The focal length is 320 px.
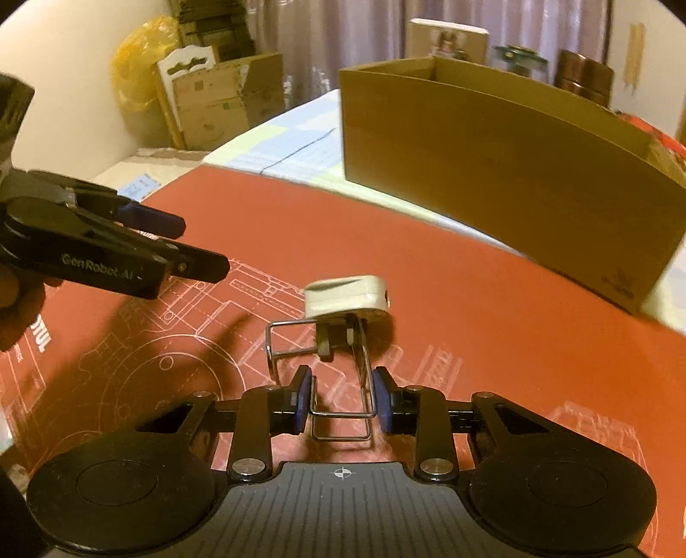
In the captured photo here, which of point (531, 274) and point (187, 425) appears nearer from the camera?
point (187, 425)

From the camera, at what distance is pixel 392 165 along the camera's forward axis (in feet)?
0.935

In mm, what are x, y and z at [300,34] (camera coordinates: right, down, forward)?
(-218, -1373, 1251)

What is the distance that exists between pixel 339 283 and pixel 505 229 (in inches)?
6.91

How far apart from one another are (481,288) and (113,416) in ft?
0.908

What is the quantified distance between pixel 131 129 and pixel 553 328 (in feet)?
5.891

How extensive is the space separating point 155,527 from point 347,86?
318 millimetres

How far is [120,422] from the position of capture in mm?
158

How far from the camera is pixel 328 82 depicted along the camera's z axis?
4.671 ft

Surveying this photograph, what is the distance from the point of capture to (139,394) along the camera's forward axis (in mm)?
172

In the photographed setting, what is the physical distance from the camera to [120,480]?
4.4 cm

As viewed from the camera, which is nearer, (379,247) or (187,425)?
(187,425)

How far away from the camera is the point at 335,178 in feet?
1.117

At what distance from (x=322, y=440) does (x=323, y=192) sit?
0.249 metres

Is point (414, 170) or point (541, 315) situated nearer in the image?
point (541, 315)

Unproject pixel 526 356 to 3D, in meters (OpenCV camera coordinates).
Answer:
(0.121, 0.039, 0.185)

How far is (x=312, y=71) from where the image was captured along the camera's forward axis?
1403mm

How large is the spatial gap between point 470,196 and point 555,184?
0.079 meters

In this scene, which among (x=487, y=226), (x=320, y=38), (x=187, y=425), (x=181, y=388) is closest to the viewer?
(x=187, y=425)

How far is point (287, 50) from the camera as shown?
1.350 metres

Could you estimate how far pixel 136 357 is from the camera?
0.626 ft

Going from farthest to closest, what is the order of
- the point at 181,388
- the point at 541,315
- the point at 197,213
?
the point at 197,213 → the point at 541,315 → the point at 181,388

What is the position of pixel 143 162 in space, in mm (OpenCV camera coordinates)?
(-884, -598, 1133)
